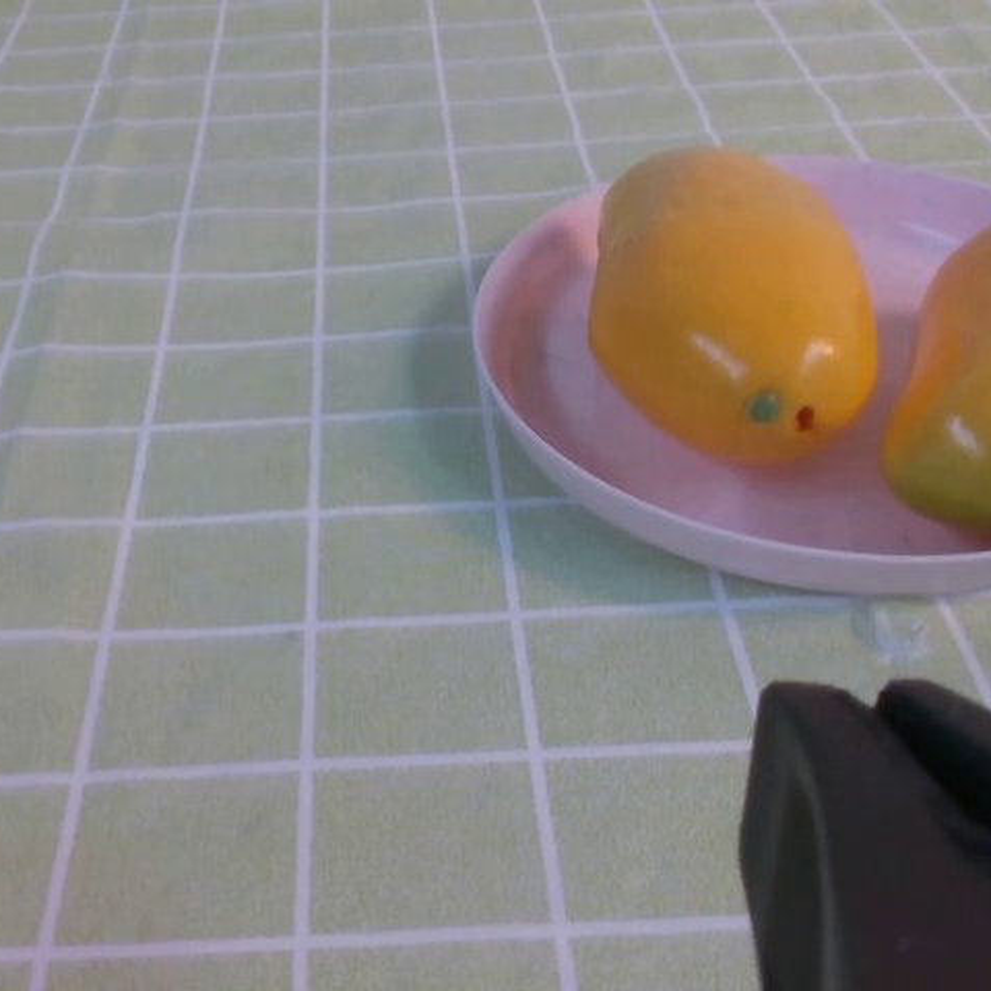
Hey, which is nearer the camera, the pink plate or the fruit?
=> It's the fruit.
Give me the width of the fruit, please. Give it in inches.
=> My estimate is 2.6 in.
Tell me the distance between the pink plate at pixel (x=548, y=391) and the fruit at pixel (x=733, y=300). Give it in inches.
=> My estimate is 3.0 in.
